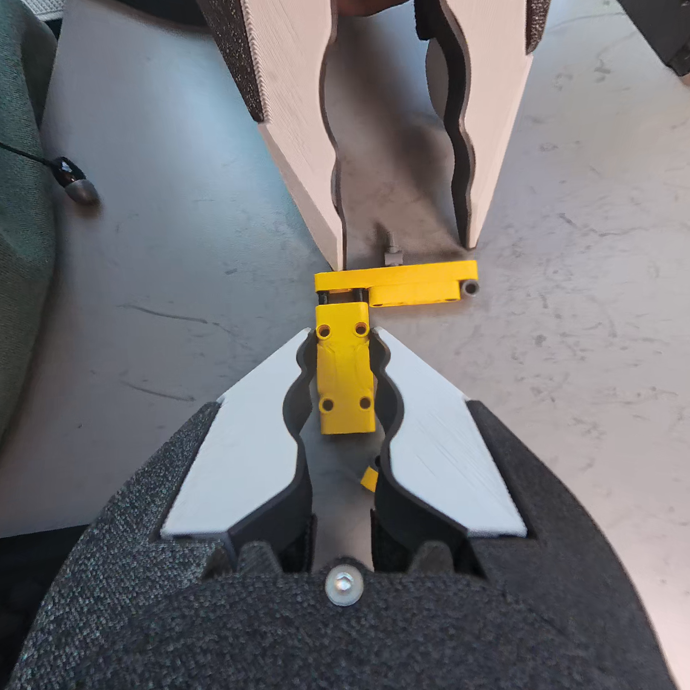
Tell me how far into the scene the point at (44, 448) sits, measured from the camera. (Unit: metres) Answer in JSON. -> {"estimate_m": 0.162}
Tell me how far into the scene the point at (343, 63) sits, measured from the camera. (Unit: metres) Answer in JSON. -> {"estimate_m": 0.177}
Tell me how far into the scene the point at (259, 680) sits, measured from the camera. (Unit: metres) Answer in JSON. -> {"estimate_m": 0.040}
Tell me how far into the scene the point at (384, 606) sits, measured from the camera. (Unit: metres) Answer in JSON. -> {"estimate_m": 0.047}
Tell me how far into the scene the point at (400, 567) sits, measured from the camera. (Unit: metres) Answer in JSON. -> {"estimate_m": 0.140}
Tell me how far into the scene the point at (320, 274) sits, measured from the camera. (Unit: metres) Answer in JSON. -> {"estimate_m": 0.153}
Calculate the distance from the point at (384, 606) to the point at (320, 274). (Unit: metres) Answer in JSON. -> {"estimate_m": 0.127}
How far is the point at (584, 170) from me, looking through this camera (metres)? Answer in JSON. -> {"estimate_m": 0.159}
